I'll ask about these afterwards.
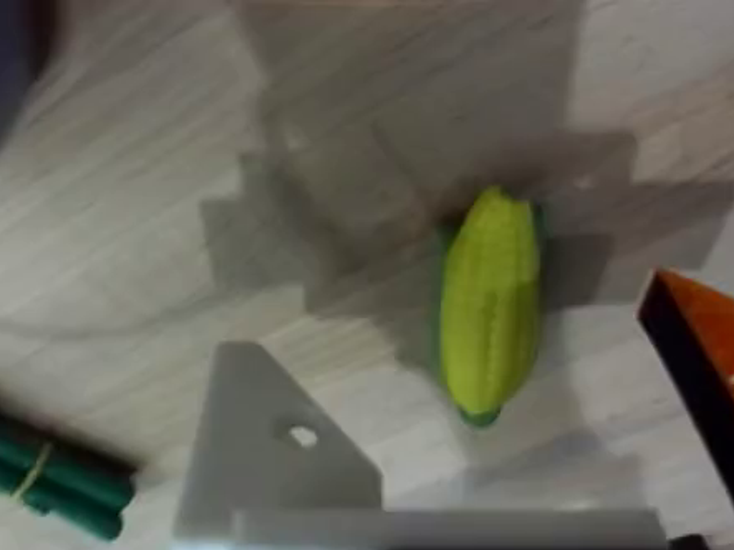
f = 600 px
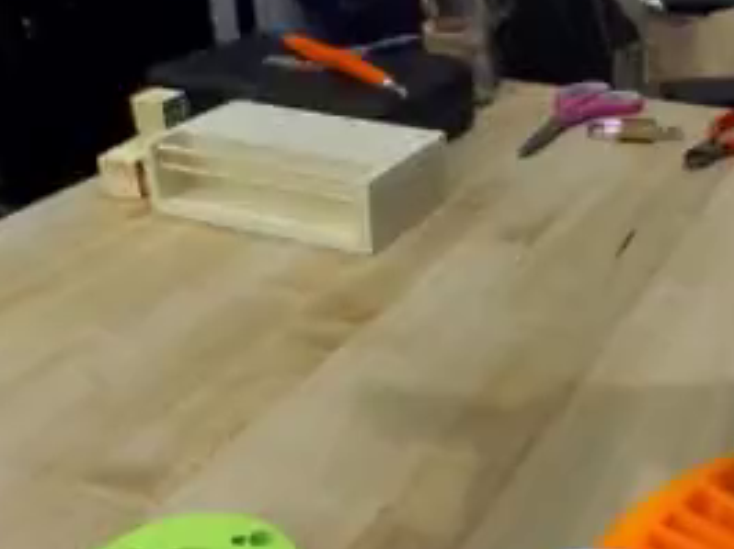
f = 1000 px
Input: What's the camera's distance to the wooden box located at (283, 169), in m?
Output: 0.684m
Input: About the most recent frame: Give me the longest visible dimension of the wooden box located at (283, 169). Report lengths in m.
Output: 0.210m
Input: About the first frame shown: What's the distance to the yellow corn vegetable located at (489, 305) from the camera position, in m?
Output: 0.186m
